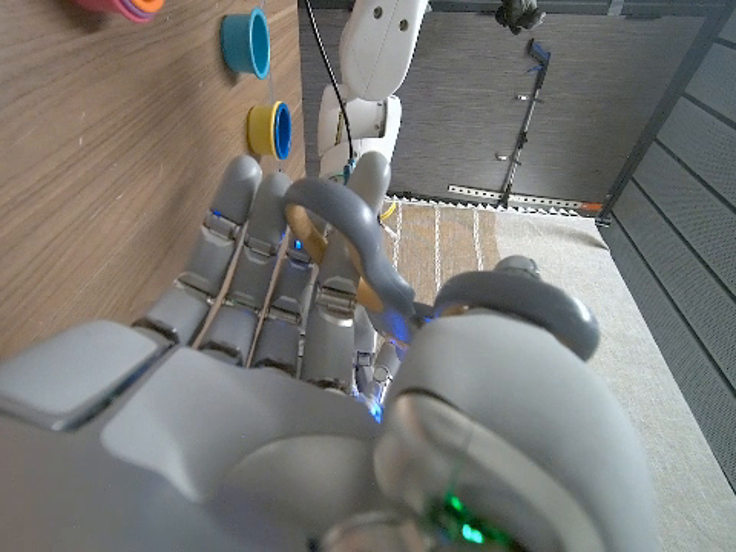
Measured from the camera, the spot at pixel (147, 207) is 32 cm away.
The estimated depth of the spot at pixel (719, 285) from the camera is 151 cm.
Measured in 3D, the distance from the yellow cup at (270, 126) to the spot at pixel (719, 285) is 180 cm.
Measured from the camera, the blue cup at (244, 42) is 43 cm away.
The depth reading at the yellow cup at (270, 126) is 54 cm.
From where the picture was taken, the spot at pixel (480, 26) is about 176 cm away.
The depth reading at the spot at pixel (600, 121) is 194 cm.
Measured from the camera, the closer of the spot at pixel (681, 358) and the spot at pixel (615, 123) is the spot at pixel (681, 358).
